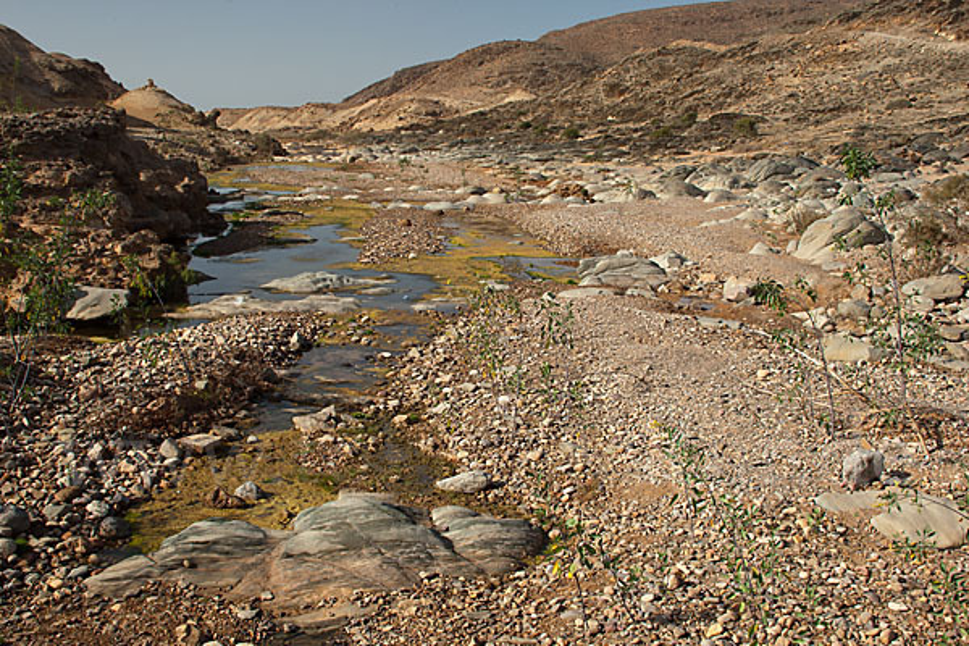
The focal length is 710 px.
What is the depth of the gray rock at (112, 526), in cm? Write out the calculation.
Opposite edges: (98, 527), (130, 527)
Real size ≈ 24.6 cm
Size in pixels = 130 − 98 = 32 px
Distance = focal length × real size ÷ size in pixels = 710 × 24.6 ÷ 32 = 545.8 cm
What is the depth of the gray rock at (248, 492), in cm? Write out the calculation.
Opposite edges: (232, 493), (263, 493)
Real size ≈ 26.7 cm
Size in pixels = 263 − 232 = 31 px
Distance = focal length × real size ÷ size in pixels = 710 × 26.7 ÷ 31 = 611.5 cm
